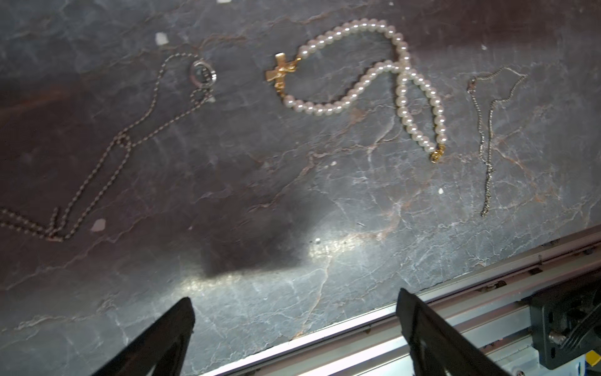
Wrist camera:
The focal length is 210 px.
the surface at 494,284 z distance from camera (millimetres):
215
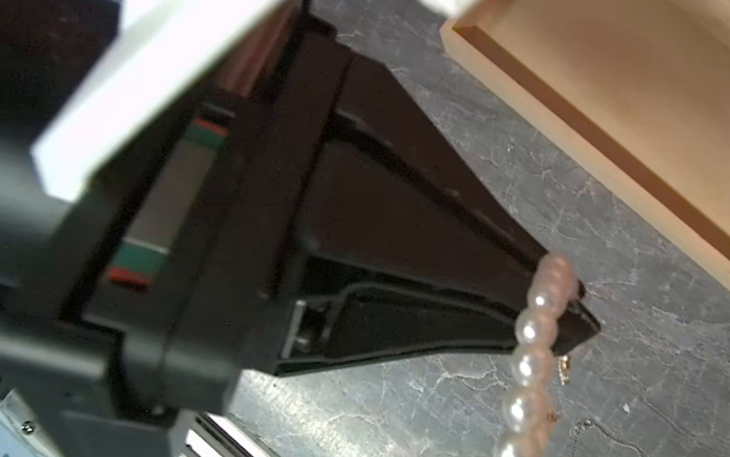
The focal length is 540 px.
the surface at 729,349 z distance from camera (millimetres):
353
